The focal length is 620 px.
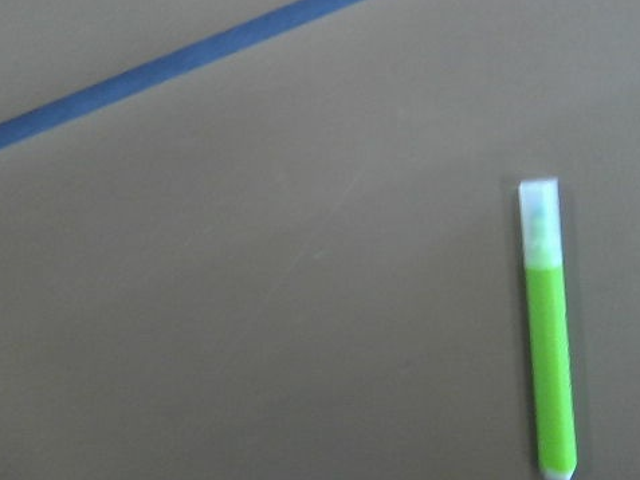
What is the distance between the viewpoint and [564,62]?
0.811ft

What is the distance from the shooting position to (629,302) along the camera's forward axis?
10.11 inches

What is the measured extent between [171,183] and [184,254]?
1.19 inches

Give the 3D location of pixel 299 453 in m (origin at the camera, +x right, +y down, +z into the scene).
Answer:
(-0.009, 0.093, 0.274)

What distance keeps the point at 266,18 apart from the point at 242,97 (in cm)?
3.3

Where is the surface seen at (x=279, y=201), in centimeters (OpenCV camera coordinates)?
(-1.7, -1.6, 26.0)

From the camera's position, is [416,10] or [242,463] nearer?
[416,10]

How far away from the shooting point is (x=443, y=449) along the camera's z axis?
269 mm

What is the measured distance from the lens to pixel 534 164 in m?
0.252

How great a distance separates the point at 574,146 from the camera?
251mm

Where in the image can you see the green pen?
(549,331)

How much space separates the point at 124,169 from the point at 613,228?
0.205 m

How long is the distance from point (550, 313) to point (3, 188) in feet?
0.766

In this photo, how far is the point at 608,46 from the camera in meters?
0.245

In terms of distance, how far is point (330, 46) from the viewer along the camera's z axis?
0.252 metres

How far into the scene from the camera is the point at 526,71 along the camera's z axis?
24.9 cm
